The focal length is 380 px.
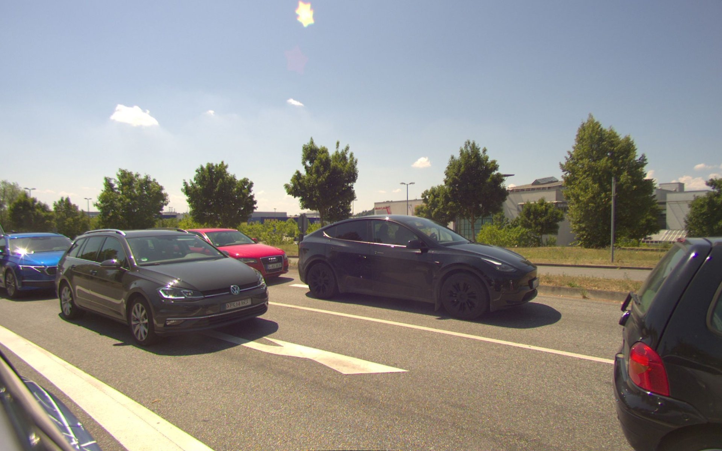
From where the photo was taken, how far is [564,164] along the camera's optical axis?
83.8 feet

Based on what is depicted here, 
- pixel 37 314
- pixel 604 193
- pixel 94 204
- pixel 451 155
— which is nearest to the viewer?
pixel 37 314

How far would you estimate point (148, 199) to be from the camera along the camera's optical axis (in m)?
40.7

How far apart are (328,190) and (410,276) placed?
22.8 metres

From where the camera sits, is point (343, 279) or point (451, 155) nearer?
point (343, 279)

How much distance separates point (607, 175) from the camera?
74.7 ft

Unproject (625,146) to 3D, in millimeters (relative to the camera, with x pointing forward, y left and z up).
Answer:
(22852, -16432, 4598)

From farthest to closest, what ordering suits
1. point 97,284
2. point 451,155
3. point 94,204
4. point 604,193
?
point 94,204
point 451,155
point 604,193
point 97,284

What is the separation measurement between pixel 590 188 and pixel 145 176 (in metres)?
41.9

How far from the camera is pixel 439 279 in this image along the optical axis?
591 cm

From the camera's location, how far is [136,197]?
40.5 m

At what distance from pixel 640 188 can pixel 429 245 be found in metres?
22.9

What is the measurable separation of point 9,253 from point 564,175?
28246 mm

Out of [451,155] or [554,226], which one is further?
[554,226]

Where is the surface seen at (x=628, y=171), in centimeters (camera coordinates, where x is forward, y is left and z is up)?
(2256, -1644, 311)

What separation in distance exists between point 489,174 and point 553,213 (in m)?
15.0

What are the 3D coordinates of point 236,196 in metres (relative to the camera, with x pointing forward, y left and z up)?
(37.98, 12.07, 2.73)

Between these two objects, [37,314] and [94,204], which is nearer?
[37,314]

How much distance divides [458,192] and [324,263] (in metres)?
23.7

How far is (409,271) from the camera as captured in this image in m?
6.25

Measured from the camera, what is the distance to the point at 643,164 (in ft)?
73.7

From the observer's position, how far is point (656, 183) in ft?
76.1

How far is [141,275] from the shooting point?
15.9 ft
